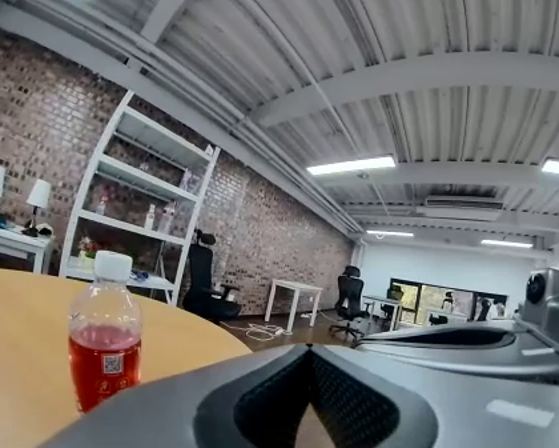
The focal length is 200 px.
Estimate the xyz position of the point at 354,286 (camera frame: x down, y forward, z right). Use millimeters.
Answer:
(1019, 3052, 1232)

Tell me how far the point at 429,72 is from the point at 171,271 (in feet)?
10.557

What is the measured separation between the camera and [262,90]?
229.8 cm

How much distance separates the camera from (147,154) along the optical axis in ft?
6.555

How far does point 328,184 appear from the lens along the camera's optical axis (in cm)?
360.9

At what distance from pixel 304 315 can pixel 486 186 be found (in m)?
4.398

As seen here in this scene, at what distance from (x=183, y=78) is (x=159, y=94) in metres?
0.390

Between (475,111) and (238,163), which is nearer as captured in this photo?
(475,111)

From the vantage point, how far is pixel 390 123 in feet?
7.119

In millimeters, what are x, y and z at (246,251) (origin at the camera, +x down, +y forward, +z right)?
(417, 3093, -509)

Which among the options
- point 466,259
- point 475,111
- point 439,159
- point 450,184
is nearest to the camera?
point 475,111

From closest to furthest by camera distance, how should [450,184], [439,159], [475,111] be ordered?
1. [475,111]
2. [439,159]
3. [450,184]

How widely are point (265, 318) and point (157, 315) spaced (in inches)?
115.86

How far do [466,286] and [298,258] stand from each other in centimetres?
442.9

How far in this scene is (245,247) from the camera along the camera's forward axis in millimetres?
3082

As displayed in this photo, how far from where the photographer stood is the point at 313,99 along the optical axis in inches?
76.19

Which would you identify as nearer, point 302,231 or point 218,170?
point 218,170

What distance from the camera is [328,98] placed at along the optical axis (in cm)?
185.0

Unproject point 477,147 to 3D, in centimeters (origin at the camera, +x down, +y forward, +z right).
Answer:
(-107.4, 180.3, 248.0)

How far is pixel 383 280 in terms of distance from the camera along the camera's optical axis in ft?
16.791

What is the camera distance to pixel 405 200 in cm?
378.3

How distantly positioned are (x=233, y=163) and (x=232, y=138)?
1.175 feet

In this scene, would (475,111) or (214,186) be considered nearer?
(475,111)
